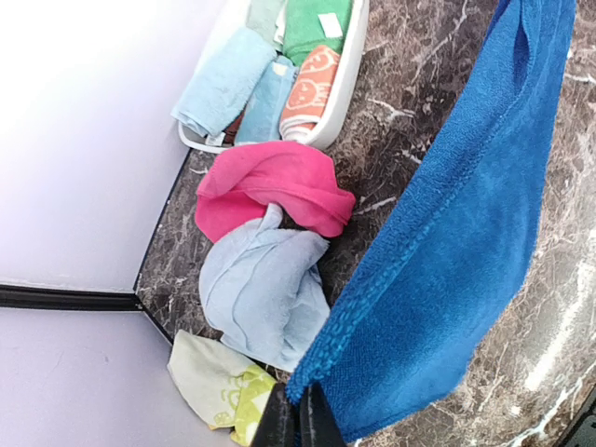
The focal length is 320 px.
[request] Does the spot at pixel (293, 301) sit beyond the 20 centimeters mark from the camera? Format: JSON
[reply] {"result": true}
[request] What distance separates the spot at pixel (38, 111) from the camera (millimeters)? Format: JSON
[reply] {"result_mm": 350}
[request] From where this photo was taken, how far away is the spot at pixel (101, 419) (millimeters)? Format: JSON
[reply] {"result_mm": 322}
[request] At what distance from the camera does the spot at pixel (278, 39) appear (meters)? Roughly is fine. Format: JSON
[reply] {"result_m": 0.45}
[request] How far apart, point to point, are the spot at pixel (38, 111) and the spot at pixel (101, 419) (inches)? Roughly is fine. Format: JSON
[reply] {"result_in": 18}
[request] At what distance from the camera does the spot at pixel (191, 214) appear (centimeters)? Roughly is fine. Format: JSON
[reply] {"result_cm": 54}
